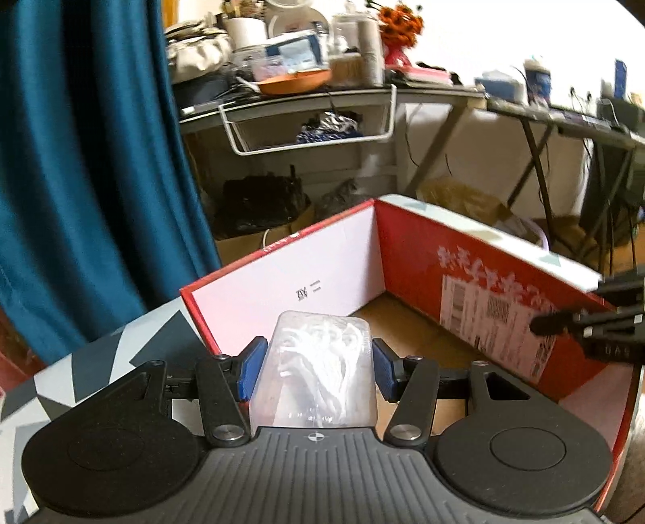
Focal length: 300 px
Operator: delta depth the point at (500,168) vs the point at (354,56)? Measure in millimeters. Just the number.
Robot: 666
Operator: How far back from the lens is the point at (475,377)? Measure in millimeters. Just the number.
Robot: 80
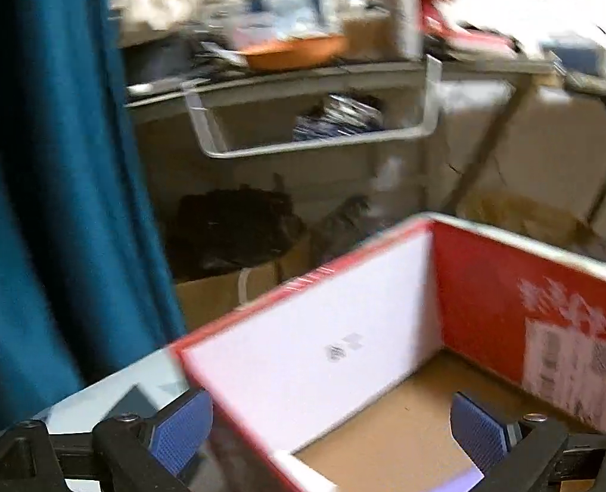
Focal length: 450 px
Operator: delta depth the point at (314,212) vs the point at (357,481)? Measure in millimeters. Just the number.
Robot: 968
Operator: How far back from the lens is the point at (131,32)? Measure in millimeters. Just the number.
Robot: 567
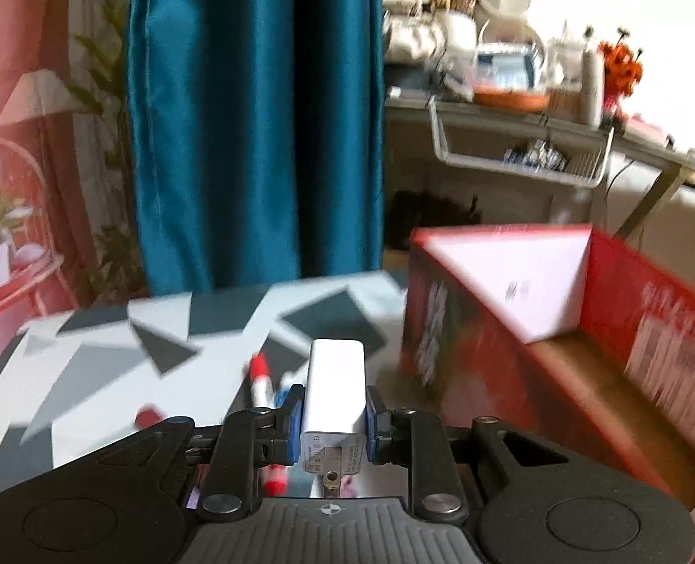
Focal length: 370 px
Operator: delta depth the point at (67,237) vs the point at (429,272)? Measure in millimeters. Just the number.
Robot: 470
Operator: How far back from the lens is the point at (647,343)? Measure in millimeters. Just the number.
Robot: 268
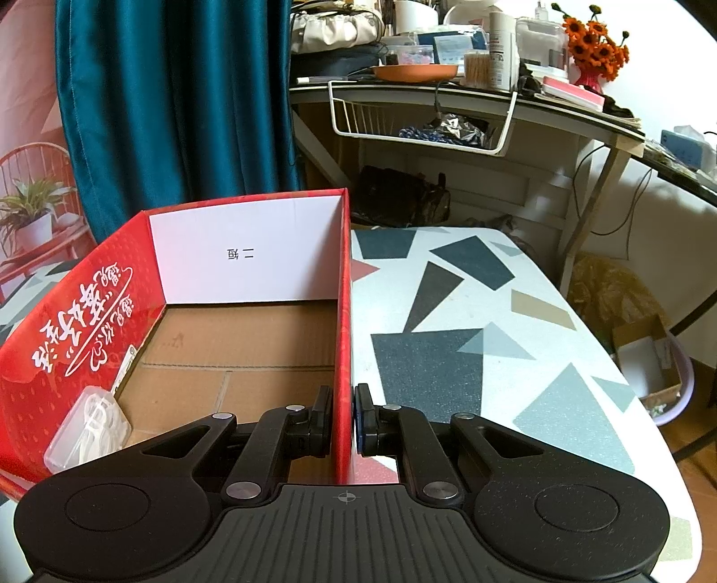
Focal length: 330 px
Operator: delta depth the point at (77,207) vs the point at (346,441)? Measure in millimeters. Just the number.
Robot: 693
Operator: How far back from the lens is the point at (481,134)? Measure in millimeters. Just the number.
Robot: 531
